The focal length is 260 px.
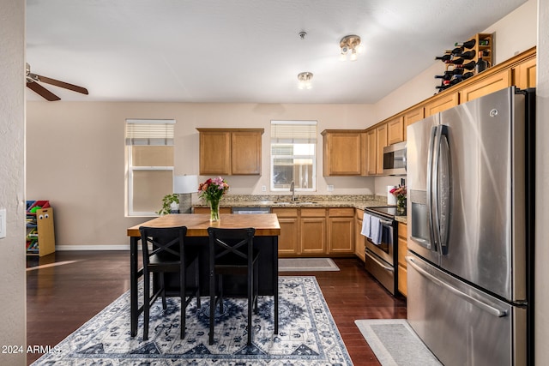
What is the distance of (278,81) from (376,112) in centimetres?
223

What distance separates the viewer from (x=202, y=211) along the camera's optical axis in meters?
4.32

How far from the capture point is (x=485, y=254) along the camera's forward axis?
59.4 inches

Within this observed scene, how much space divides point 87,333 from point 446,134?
10.9 ft

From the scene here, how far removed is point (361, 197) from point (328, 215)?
1077 millimetres

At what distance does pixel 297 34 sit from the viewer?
263 centimetres

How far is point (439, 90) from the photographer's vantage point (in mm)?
2830

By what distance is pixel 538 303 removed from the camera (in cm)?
133

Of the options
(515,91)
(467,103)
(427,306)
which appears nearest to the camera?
(515,91)

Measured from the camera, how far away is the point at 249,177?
4.96 meters

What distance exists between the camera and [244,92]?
4.33 m

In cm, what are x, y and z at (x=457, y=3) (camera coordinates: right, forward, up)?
(152, 214, 150)

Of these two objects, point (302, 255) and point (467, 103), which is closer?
point (467, 103)

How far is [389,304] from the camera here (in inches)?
109

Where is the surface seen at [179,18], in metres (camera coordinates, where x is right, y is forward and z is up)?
(-0.87, 2.38, 1.52)

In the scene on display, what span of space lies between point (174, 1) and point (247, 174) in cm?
285

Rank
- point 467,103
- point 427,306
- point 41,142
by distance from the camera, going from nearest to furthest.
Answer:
point 467,103, point 427,306, point 41,142

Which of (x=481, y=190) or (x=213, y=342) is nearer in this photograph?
(x=481, y=190)

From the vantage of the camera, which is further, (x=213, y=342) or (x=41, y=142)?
(x=41, y=142)

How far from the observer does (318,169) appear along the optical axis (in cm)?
503

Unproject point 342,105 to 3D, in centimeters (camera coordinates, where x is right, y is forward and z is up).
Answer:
(133, 504, 152)

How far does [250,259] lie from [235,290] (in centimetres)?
81

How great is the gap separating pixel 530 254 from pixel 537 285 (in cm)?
15
